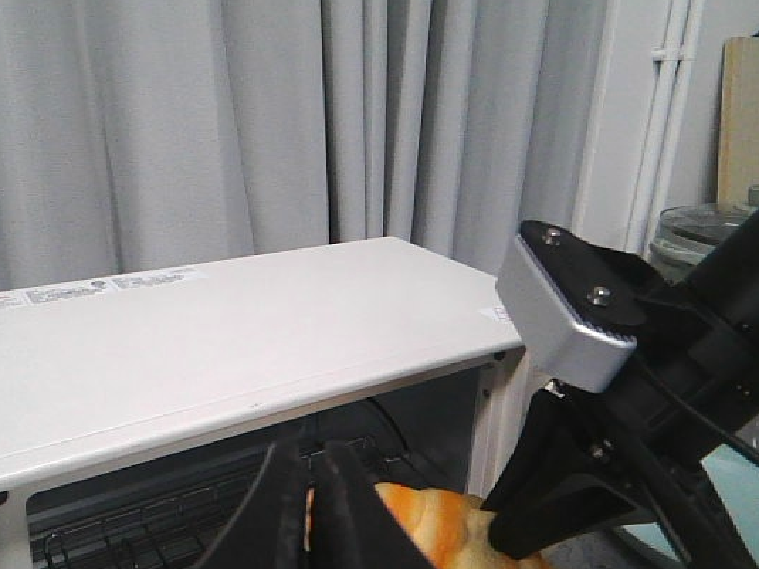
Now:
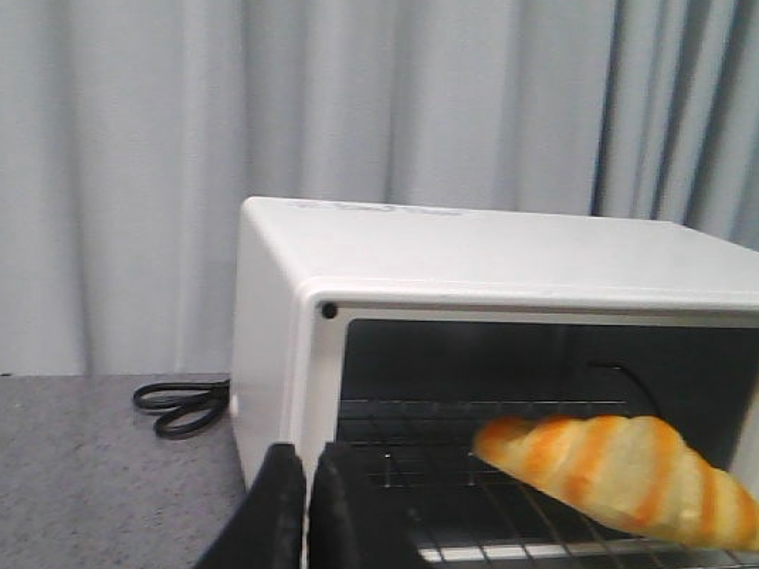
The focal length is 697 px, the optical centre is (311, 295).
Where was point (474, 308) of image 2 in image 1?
[180, 441]
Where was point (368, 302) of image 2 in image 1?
[42, 479]
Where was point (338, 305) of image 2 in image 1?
[4, 491]
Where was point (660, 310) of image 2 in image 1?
[378, 385]
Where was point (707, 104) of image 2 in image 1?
[412, 100]
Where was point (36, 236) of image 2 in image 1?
out of view
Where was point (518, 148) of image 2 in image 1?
[243, 166]
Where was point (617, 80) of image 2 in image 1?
[327, 86]
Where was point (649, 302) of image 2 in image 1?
[365, 384]
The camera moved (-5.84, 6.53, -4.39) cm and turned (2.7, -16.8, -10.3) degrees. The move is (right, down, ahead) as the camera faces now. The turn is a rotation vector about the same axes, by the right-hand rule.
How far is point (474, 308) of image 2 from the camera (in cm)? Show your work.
Same point in image 1: (180, 441)
Lens distortion: small
Without the rotation = (180, 441) rotated by (-2.7, 16.8, 10.3) degrees = (358, 466)
Disparity in y = 466 - 308 = 158 px
Pixels from centre = 466 - 295 = 171 px
Depth = (focal length * move down - pixels from centre * move ahead) / disparity = (697 * 6.53 - 171 * (-4.39)) / 158 = (4551.41 - (-750.69)) / 158 = 5302.1 / 158 = 33.6 cm
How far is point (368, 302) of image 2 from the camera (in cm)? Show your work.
Same point in image 1: (42, 479)
Lens distortion: small
Without the rotation = (42, 479) rotated by (-2.7, 16.8, 10.3) degrees = (227, 470)
Disparity in y = 470 - 302 = 168 px
Pixels from centre = 470 - 295 = 175 px
Depth = (focal length * move down - pixels from centre * move ahead) / disparity = (697 * 6.53 - 175 * (-4.39)) / 168 = (4551.41 - (-768.25)) / 168 = 5319.66 / 168 = 31.7 cm
